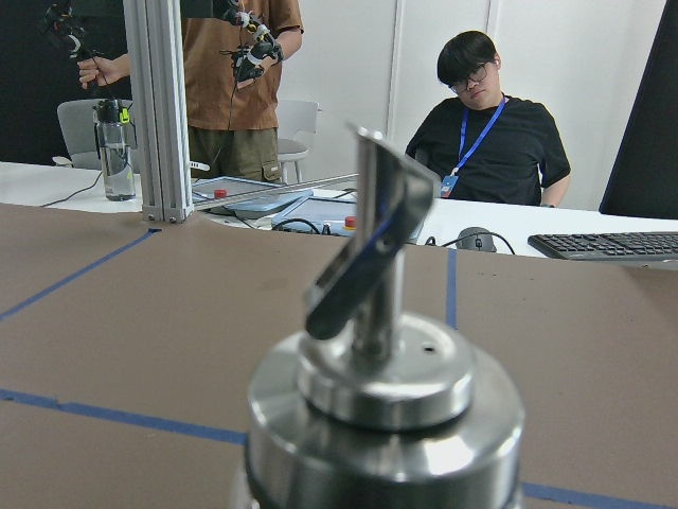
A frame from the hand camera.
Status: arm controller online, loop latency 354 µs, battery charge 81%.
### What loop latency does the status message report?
354 µs.

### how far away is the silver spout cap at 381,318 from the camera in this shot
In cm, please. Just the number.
8.5

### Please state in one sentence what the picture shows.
The picture shows a metal spout with a hinged flap close to the camera, above a brown surface marked with blue lines, with two people in the background.

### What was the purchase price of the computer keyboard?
The photo cannot tell that.

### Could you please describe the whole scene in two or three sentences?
A shiny metal spout fitting dominates the foreground, in front of a brown work surface divided by blue lines. Behind it, a white table holds a keyboard, a mouse, a clear bottle and blue-grey trays. A person in a black shirt with a blue lanyard sits at the table, while another person in a brown shirt stands on the left holding dark devices.

